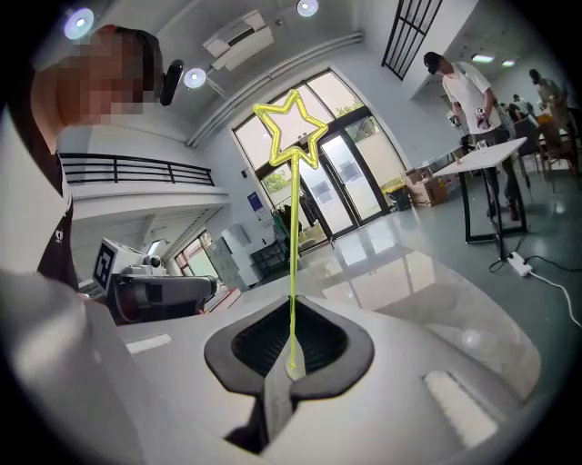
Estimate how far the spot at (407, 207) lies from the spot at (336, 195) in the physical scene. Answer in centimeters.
Roughly 169.6 cm

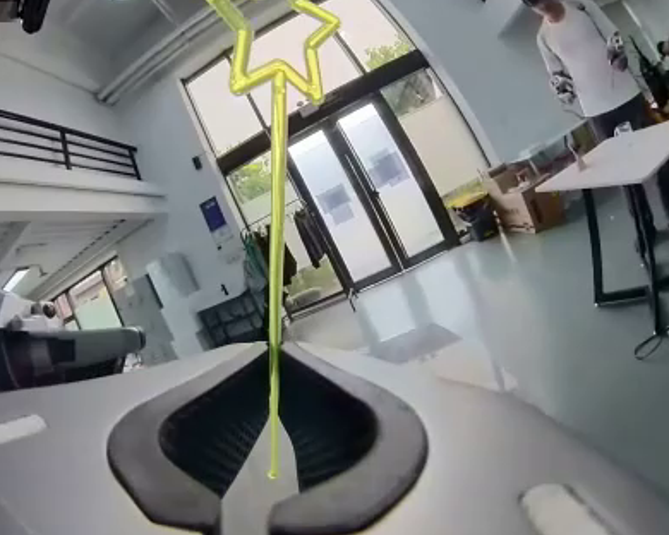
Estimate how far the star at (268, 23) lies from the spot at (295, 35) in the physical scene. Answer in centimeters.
Roughly 52.0 cm

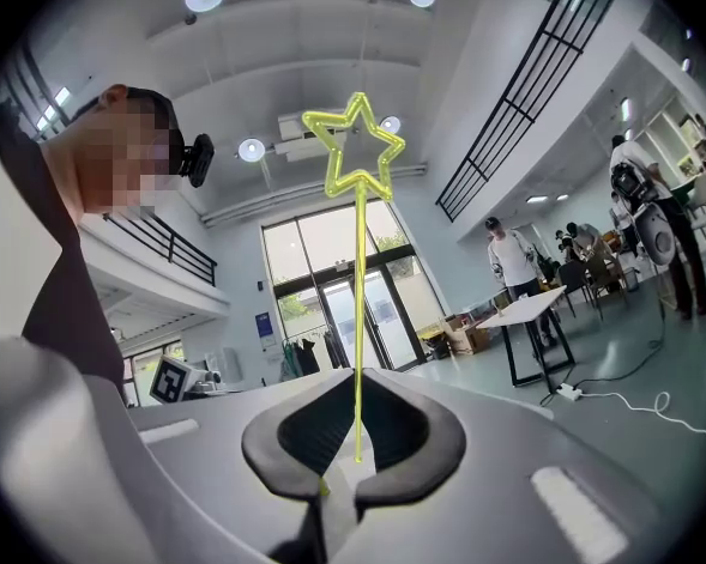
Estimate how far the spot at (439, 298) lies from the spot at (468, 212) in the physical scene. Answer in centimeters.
Roughly 208.4 cm

